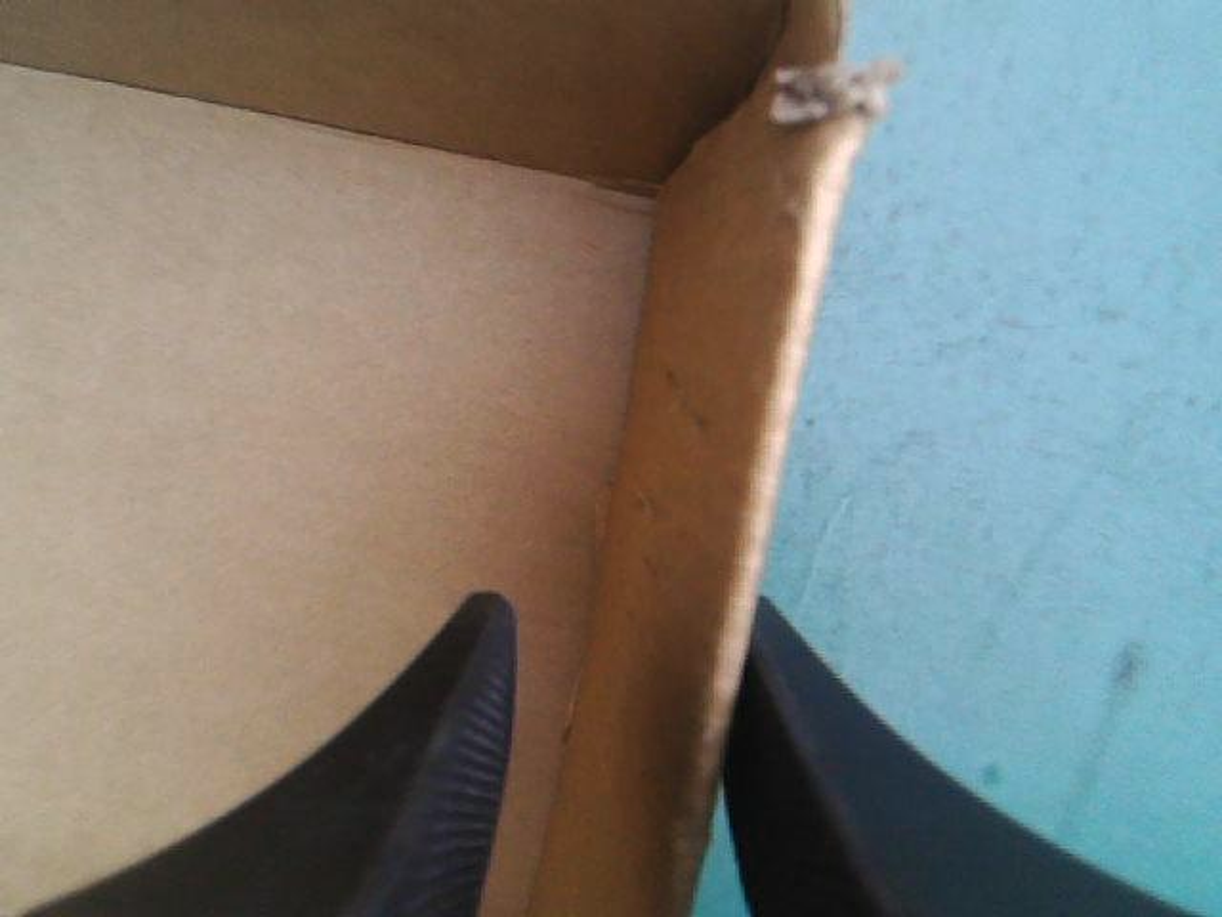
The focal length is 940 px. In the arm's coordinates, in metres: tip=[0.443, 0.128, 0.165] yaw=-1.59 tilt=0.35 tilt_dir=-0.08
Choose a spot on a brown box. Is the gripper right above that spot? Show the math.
Brown box: pixel (417, 277)
Spot straight below the gripper: (607, 575)
Offset right in the picture: about -0.037 m
Offset up in the picture: about 0.056 m
Picture right, in the arm's axes = (cos(yaw), sin(yaw)) = (cos(-1.59), sin(-1.59)) = (-0.019, -1.000)
Picture up, in the arm's axes = (-sin(yaw), cos(yaw)) = (1.000, -0.019)
Move = offset right * picture right + offset up * picture up = -0.037 * (-0.019, -1.000) + 0.056 * (1.000, -0.019) = (0.057, 0.036) m
Goal = tip + move = (0.443, 0.128) + (0.057, 0.036) = (0.500, 0.164) m
Length of the move = sqrt(0.057^2 + 0.036^2) = 0.067 m
Lined up (within 0.02 m)? 0.067 >= 0.02, so no
